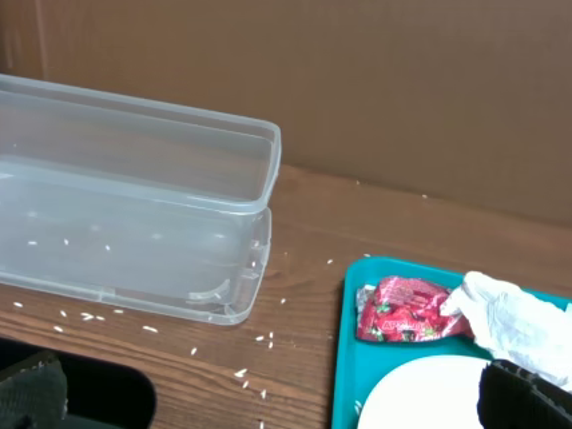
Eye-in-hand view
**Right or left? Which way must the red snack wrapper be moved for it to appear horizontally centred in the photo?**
Left

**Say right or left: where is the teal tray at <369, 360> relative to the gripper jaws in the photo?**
Right

